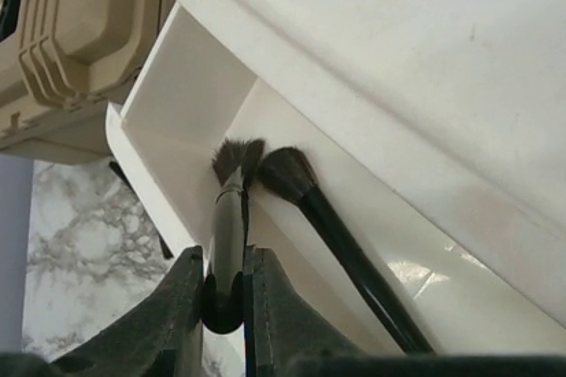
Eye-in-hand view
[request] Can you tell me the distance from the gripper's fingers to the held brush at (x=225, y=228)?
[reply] approx 0.010 meters
